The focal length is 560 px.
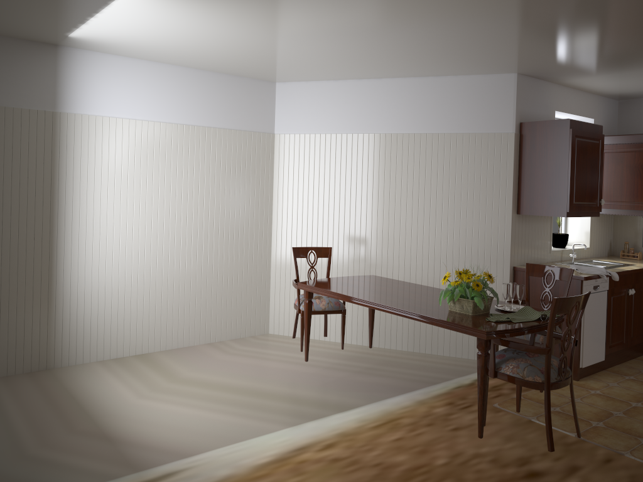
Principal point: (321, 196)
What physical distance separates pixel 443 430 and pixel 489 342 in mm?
898

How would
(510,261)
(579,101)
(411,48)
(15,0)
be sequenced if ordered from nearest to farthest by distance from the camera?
1. (15,0)
2. (411,48)
3. (510,261)
4. (579,101)

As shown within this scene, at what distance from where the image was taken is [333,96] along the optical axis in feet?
17.1

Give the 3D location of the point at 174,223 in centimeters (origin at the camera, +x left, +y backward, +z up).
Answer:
(127, -479, -23)

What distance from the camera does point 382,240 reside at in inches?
199

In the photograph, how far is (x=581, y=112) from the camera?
5.36 metres

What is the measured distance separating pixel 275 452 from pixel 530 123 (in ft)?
10.7

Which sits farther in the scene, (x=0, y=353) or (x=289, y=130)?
(x=289, y=130)

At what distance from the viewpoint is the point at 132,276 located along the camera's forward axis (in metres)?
4.58

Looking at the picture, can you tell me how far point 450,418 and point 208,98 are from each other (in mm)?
3269

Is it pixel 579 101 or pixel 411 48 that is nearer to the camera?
pixel 411 48

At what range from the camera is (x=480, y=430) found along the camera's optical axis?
9.07 feet

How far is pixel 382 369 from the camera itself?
442 centimetres

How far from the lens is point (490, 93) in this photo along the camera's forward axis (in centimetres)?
473

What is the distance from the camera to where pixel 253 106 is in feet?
17.2

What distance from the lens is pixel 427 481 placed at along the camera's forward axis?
9.00 feet

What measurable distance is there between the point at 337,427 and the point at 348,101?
2912 mm

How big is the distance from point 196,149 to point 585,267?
3.44m

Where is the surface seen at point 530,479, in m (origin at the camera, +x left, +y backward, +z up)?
(-1.05, -2.79, -1.42)

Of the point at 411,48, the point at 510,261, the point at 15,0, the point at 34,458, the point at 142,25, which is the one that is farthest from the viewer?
the point at 510,261

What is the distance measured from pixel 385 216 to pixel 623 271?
202cm

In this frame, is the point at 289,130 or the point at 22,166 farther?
the point at 289,130

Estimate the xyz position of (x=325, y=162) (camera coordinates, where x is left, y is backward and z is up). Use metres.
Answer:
(-0.04, -5.22, 0.32)
